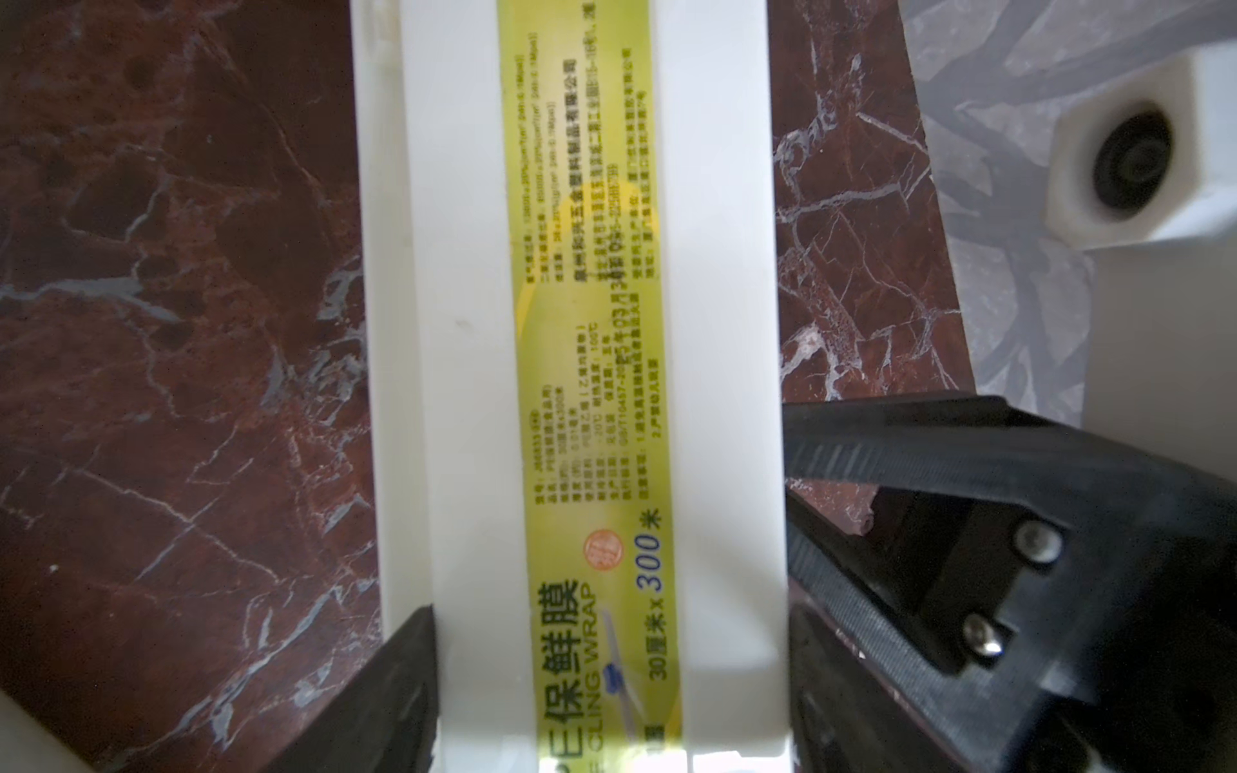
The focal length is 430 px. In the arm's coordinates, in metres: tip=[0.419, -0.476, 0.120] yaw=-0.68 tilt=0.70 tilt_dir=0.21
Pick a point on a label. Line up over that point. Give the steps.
Label: at (577, 49)
Going straight down, the gripper lands at: (616, 629)
Error right in the picture ~ -0.015 m
Error up in the picture ~ 0.109 m
Picture right, in the arm's axes = (cos(yaw), sin(yaw)) = (cos(-0.68), sin(-0.68)) = (0.778, -0.629)
Picture up, in the arm's axes = (-sin(yaw), cos(yaw)) = (0.629, 0.778)
Move = error right * picture right + error up * picture up = -0.015 * (0.778, -0.629) + 0.109 * (0.629, 0.778) = (0.057, 0.094) m
Goal = tip + move = (0.419, -0.476) + (0.057, 0.094) = (0.476, -0.382) m
Distance to move = sqrt(0.057**2 + 0.094**2) = 0.110 m
Already lined up (within 0.02 m)? 0.110 >= 0.02, so no
